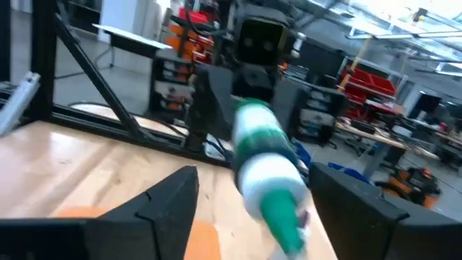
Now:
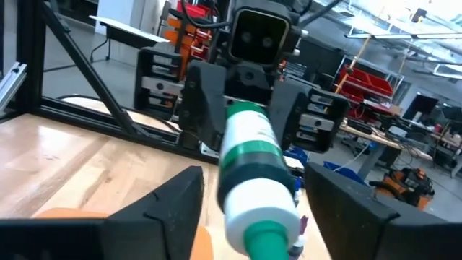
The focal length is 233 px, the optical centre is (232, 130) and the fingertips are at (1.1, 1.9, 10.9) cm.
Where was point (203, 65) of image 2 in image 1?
[210, 68]
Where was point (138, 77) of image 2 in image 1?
[152, 83]
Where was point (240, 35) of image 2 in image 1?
[242, 40]
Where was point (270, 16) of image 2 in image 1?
[269, 23]
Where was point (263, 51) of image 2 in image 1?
[264, 54]
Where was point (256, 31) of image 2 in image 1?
[257, 36]
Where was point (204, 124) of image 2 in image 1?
[214, 121]
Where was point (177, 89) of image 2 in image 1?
[188, 92]
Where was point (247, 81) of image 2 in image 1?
[252, 81]
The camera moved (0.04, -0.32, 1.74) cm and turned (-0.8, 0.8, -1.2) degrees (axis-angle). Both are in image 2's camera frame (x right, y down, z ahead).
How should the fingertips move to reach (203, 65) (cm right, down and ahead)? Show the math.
Same point in image 1: (210, 68)
Lens distortion: small
With the camera's turn undone = (210, 68) rotated by (0.8, -0.8, 1.2) degrees = (208, 64)
Disparity in x = 208 - 203 = 5 px, too small to triangulate
Depth by eye ≈ 17.1 cm
Right of the camera = (x - centre x) × depth / focal length = (203 - 232) × 17.1 / 233 = -2.1 cm
Down from the camera = (y - centre y) × depth / focal length = (65 - 130) × 17.1 / 233 = -4.8 cm
Offset = (right, down, depth) - fingertips = (-2.1, -4.8, 17.1) - (1.1, 1.9, 10.9) = (-3.2, -6.7, 6.2) cm
Between the fingers? no
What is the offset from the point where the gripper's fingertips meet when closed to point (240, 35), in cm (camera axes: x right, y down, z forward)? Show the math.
Same point in image 1: (242, 40)
Lens distortion: small
With the camera's turn undone = (242, 40) rotated by (0.8, -0.8, 1.2) degrees = (241, 36)
Disparity in x = 241 - 240 = 1 px, too small to triangulate
Depth by eye ≈ 19.6 cm
Right of the camera = (x - centre x) × depth / focal length = (240 - 232) × 19.6 / 233 = 0.7 cm
Down from the camera = (y - centre y) × depth / focal length = (35 - 130) × 19.6 / 233 = -8.0 cm
Offset = (right, down, depth) - fingertips = (0.7, -8.0, 19.6) - (1.1, 1.9, 10.9) = (-0.4, -9.9, 8.7) cm
Between the fingers? no
